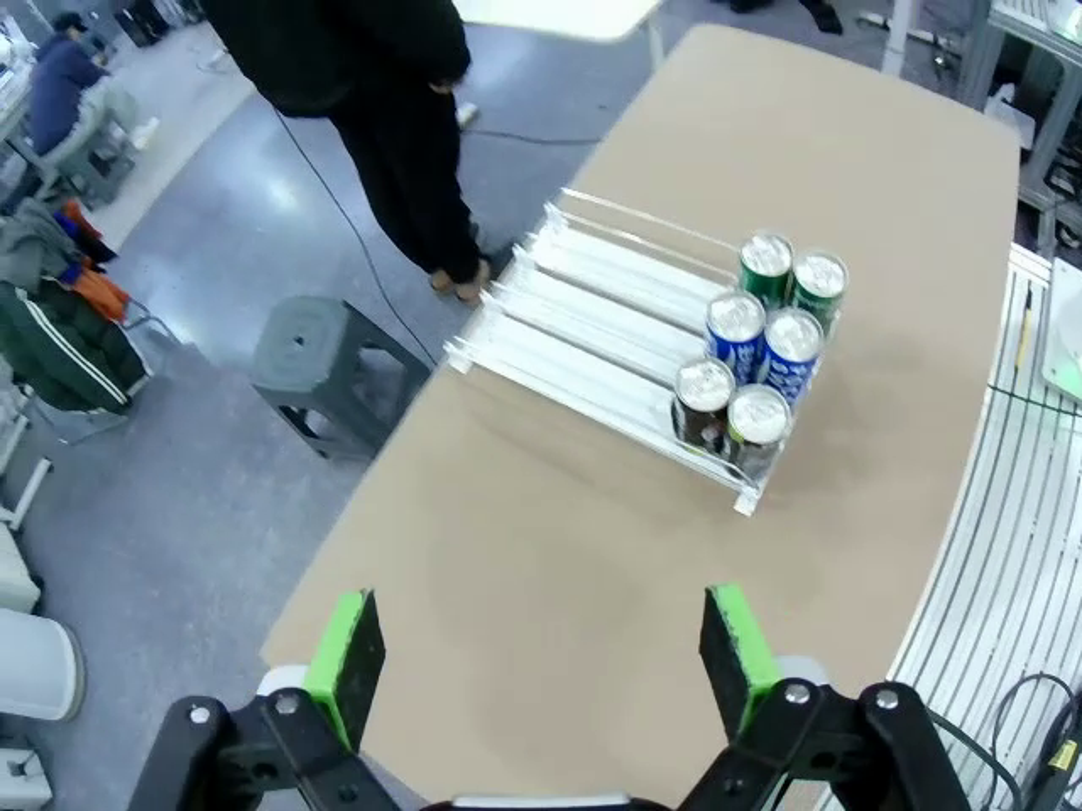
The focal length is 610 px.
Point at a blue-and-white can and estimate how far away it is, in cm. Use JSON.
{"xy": [734, 316], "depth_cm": 51.2}
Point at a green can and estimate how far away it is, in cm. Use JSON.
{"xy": [768, 252], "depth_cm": 53.0}
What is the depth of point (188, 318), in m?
2.155
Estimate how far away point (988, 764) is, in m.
0.503
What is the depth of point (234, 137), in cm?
265.6
